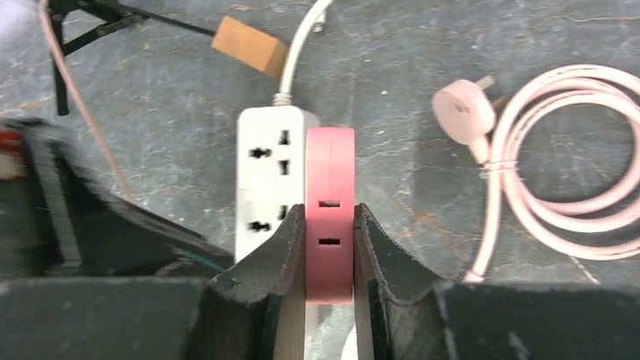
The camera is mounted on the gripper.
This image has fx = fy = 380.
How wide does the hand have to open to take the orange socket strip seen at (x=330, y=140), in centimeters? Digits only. 1.6
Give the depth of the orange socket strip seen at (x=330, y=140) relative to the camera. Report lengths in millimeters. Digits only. 127
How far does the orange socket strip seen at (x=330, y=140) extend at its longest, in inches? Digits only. 2.4
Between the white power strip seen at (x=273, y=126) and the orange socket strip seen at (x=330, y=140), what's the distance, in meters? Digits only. 0.134
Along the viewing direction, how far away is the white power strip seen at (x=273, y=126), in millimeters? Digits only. 254
